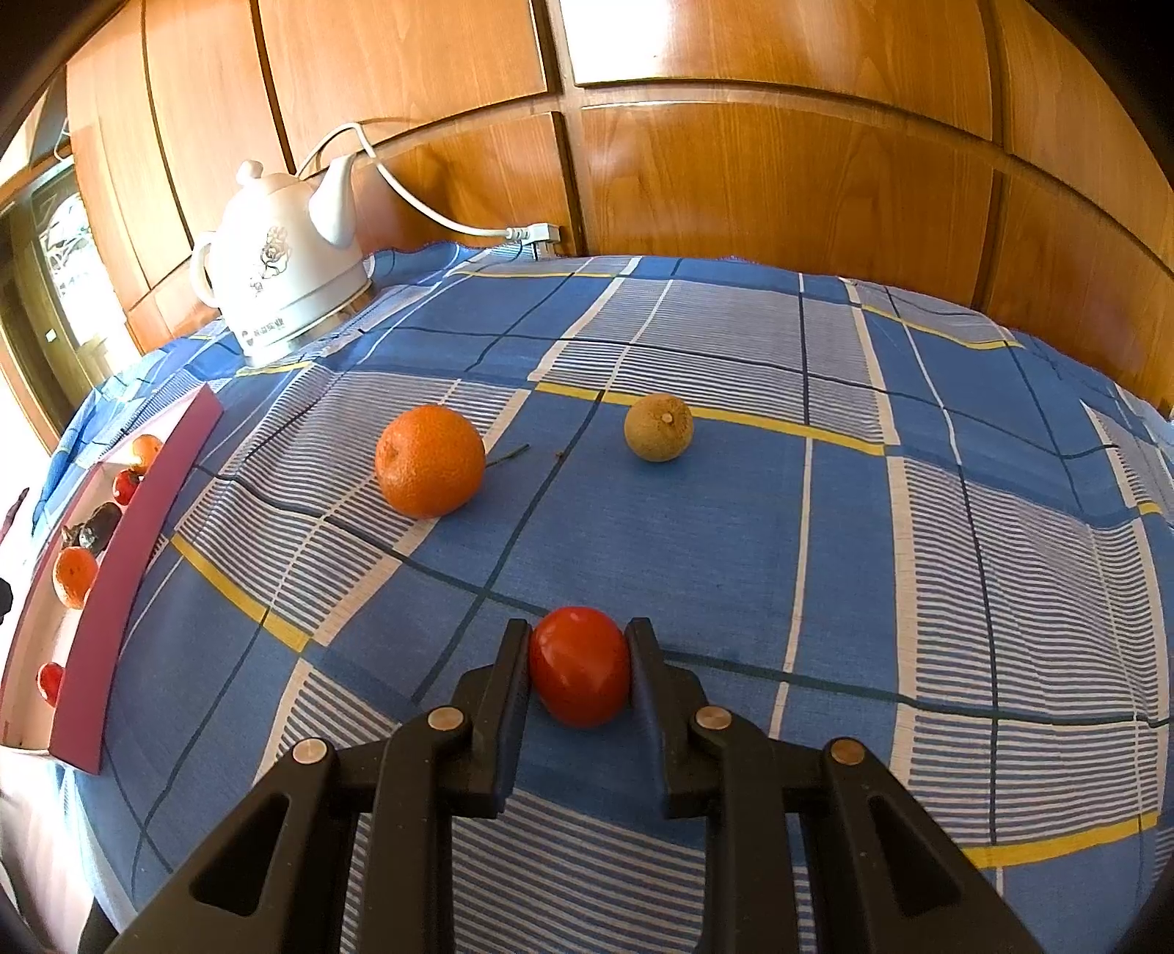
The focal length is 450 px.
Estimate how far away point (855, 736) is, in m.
0.093
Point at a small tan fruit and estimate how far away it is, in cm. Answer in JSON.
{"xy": [658, 425], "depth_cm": 15.8}
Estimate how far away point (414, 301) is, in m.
0.330
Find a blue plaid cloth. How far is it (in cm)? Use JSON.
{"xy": [907, 538], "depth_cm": 13.0}
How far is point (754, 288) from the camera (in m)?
0.271
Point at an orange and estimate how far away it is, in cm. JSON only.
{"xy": [430, 455], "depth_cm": 14.4}
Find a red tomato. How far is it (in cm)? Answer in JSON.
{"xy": [580, 671], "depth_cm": 10.2}
